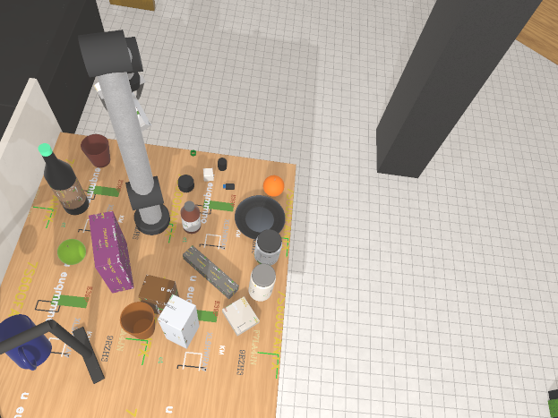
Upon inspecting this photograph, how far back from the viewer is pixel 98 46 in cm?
93.3

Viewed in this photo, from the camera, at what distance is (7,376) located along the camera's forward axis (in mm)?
1204

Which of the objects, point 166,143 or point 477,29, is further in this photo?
point 166,143

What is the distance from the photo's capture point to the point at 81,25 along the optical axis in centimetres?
242.5

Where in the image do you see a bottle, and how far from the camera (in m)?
[64, 182], 1.294 m

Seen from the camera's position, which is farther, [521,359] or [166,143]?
[166,143]

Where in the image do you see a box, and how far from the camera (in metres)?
(240, 316), 1.325 metres

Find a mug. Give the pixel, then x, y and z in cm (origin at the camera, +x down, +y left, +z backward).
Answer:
(26, 350), at (30.7, 54.7, -98.7)

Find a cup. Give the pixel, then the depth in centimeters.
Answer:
[138,319], 130.5 centimeters

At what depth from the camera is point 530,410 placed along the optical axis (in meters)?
2.052

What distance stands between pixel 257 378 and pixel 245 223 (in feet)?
1.600

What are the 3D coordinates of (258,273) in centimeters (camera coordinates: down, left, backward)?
(18.1, 5.8, -127.5)

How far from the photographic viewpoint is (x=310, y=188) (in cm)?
250.5

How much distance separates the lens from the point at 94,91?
8.722ft

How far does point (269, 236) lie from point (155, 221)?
0.360m

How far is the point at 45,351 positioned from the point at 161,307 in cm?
30.5

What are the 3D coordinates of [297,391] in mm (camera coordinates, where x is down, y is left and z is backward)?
(805, -82, -1983)

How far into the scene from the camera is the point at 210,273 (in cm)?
136.6

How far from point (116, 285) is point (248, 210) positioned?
47.2 centimetres

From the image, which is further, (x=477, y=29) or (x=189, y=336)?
(x=477, y=29)

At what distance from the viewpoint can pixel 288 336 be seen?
2095 mm
